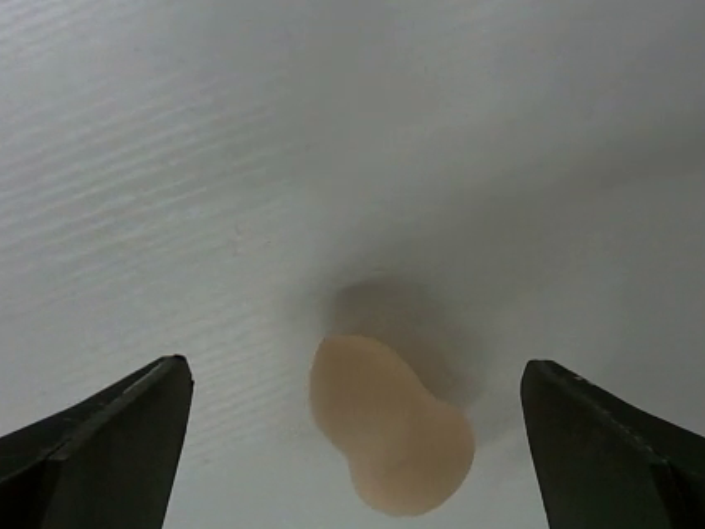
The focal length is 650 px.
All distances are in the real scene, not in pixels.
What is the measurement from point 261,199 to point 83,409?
90 mm

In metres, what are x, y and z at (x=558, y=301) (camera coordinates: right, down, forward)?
(0.062, 0.011, 0.195)

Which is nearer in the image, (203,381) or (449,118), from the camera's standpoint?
(449,118)

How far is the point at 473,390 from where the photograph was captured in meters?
0.21

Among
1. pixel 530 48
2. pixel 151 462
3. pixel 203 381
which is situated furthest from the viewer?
pixel 203 381

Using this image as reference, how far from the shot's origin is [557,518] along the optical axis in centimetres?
12.2

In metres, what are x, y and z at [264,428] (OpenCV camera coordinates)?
(-0.029, 0.054, 0.214)

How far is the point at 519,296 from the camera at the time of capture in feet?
0.64

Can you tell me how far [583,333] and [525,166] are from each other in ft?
0.18

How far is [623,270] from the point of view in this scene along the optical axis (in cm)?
19.1

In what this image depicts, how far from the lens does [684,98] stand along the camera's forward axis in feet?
0.57

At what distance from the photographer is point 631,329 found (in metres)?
0.20

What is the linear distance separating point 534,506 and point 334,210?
0.13 metres

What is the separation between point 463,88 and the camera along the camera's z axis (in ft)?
0.57

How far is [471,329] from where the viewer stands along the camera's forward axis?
7.83 inches

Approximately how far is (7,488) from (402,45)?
136 mm

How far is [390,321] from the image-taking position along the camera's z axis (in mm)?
198

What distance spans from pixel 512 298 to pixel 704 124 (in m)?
0.07

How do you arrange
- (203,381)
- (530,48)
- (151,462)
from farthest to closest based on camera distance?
(203,381) > (530,48) > (151,462)

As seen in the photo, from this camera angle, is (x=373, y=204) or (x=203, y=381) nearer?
(x=373, y=204)

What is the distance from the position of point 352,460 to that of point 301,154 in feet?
0.29

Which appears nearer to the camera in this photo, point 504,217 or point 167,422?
point 167,422

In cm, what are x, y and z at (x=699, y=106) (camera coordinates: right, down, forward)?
(9.3, -4.2, 17.4)
